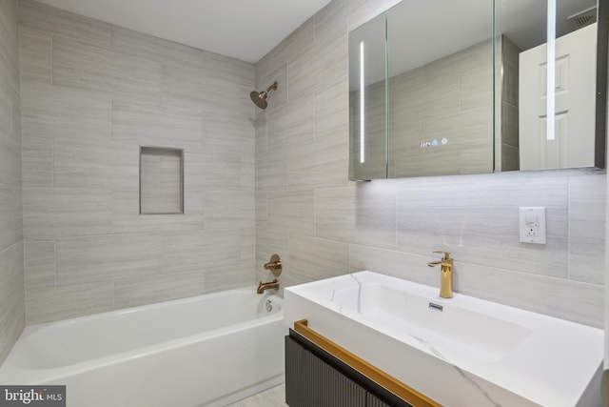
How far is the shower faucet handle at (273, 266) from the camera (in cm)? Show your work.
Opposite edges: (278, 254), (266, 270)
Actual span: about 14.6 cm
Span in pixels = sqrt((278 - 266)^2 + (270 - 254)^2) = 20 px
Focal length: about 310 px
Depth = focal length * actual span / span in pixels = 310 * 14.6 / 20 = 226.3 cm
